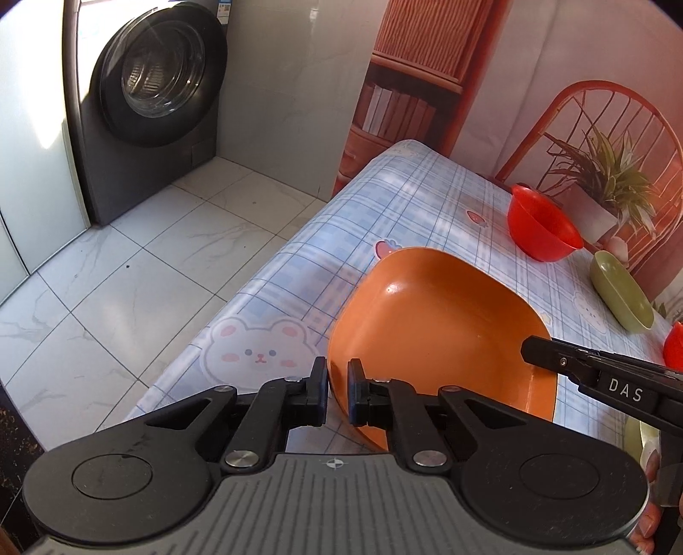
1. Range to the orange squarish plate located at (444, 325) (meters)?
In camera coordinates, the orange squarish plate located at (444, 325) has a depth of 0.203 m.
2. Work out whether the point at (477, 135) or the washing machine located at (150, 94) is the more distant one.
Looking at the point at (477, 135) and the washing machine located at (150, 94), the one further back is the washing machine located at (150, 94).
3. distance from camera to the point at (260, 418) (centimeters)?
The point at (260, 418) has a depth from the camera of 7.4 cm.
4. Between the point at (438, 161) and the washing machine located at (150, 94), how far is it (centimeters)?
The direct distance between the washing machine located at (150, 94) and the point at (438, 161) works out to 89.4 cm.
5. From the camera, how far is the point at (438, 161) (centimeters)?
The z-distance from the camera to the point at (438, 161) is 44.0 cm.
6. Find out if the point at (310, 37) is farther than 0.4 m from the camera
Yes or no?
Yes
